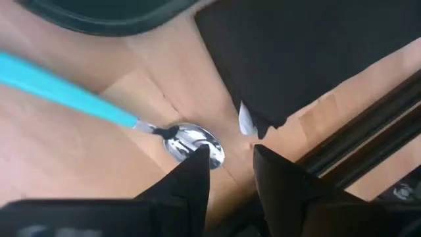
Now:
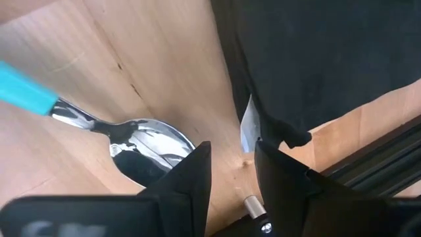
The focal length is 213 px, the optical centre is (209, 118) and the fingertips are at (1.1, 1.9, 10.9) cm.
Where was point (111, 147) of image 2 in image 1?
[164, 141]
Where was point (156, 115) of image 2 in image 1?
[188, 120]
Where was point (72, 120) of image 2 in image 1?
[142, 129]
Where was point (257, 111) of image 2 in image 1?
[248, 110]
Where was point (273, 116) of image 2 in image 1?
[259, 111]
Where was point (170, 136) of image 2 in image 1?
[198, 131]
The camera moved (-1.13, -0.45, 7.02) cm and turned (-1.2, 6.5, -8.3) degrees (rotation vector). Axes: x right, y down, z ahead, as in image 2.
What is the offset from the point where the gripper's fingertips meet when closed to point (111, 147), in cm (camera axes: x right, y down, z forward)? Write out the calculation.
In image 1: (164, 141)
Lens distortion: small
Without the rotation = (164, 141) rotated by (1.2, -6.5, 8.3) degrees = (136, 128)
Parallax in x = 136 - 111 = 25 px
Pixels from centre = 136 - 209 = -73 px
Depth = (focal length · move right - pixels from centre · move ahead) / parallax = (213 · (-1.13) - (-73) · 7.02) / 25 = (-240.69 - (-512.46)) / 25 = 271.77 / 25 = 10.9 cm
Right of the camera = (x - centre x) · depth / focal length = (111 - 209) · 10.9 / 213 = -5.0 cm
Down from the camera = (y - centre y) · depth / focal length = (147 - 118) · 10.9 / 213 = 1.5 cm
Offset = (right, down, depth) - fingertips = (-5.0, 1.5, 10.9) - (1.1, 1.9, 10.9) = (-6.1, -0.4, 0.0) cm
If I closed now, would that point be between the fingertips? no
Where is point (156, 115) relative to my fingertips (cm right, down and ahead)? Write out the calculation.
In image 1: (188, 120)
Lens distortion: small
Without the rotation = (188, 120) rotated by (1.2, -6.5, 8.3) degrees = (164, 111)
Parallax in x = 164 - 156 = 8 px, too small to triangulate
Estimated depth ≈ 11.2 cm
Right of the camera = (x - centre x) · depth / focal length = (156 - 209) · 11.2 / 213 = -2.8 cm
Down from the camera = (y - centre y) · depth / focal length = (115 - 118) · 11.2 / 213 = -0.2 cm
Offset = (right, down, depth) - fingertips = (-2.8, -0.2, 11.2) - (1.1, 1.9, 10.9) = (-3.9, -2.1, 0.3) cm
If I closed now, would that point be between the fingertips? maybe
